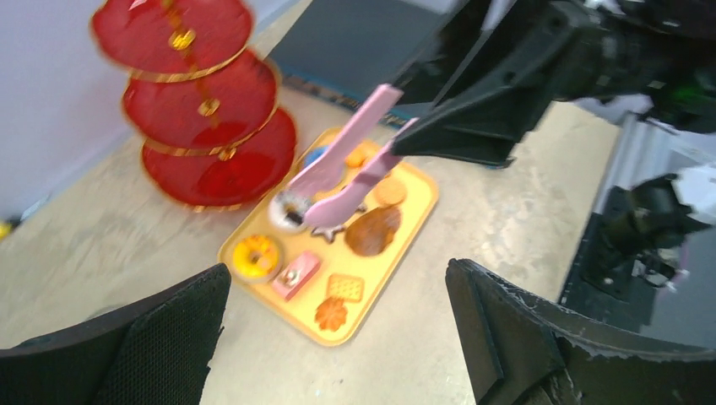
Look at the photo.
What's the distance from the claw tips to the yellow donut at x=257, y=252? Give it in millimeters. around 373 millimeters
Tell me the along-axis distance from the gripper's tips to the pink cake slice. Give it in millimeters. around 169 millimeters
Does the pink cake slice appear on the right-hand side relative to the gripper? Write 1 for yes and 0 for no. 0
